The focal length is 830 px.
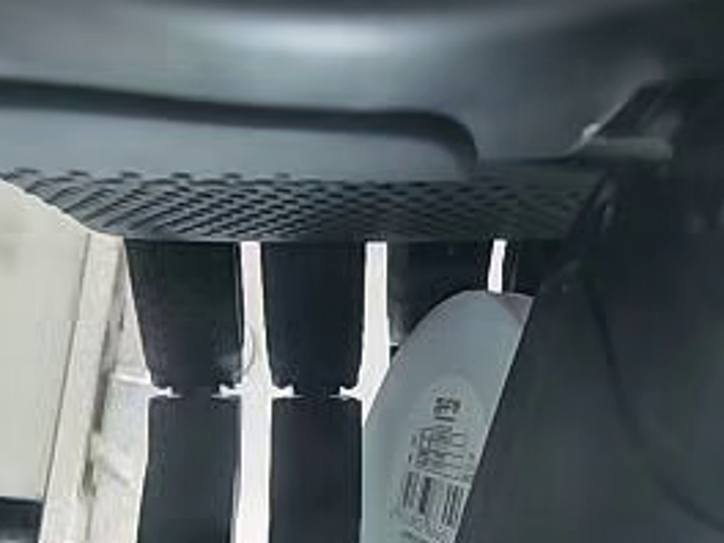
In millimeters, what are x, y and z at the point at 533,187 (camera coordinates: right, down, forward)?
(17, -8, 84)

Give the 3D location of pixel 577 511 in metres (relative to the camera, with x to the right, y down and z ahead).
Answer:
(0.018, 0.019, 0.065)

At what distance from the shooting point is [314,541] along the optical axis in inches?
5.73

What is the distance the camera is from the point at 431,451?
126 mm

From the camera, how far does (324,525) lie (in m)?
0.146

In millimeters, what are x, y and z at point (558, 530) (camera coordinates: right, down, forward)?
(16, 21, 66)

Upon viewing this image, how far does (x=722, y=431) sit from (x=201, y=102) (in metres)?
0.043

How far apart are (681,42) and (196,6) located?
0.097 ft

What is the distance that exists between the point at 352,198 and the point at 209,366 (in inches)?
2.87

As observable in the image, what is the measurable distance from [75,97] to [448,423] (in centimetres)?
8.0

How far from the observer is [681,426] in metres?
0.059

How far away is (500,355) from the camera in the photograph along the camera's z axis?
0.381 feet

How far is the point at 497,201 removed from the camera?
9.1cm

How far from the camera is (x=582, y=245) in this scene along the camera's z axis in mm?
68

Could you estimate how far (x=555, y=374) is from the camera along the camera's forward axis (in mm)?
68

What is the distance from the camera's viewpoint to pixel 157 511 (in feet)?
0.477
